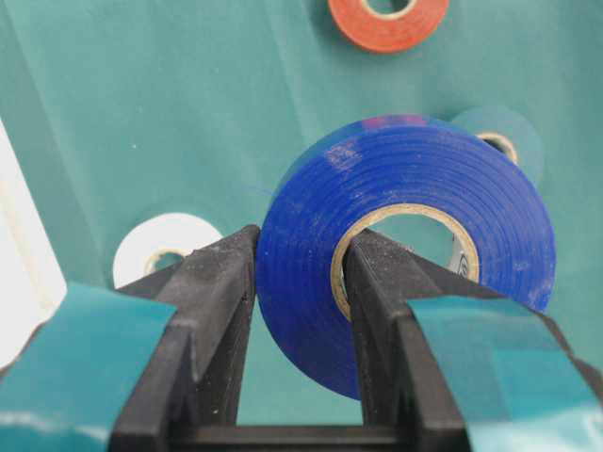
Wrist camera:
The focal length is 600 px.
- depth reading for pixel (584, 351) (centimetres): 8.8
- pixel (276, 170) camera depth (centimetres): 39.7
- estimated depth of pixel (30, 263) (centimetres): 41.1
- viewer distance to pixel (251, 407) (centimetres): 42.3
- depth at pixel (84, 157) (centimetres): 39.8
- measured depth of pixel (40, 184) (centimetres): 40.1
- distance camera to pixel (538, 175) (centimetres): 37.8
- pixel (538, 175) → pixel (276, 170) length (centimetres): 16.7
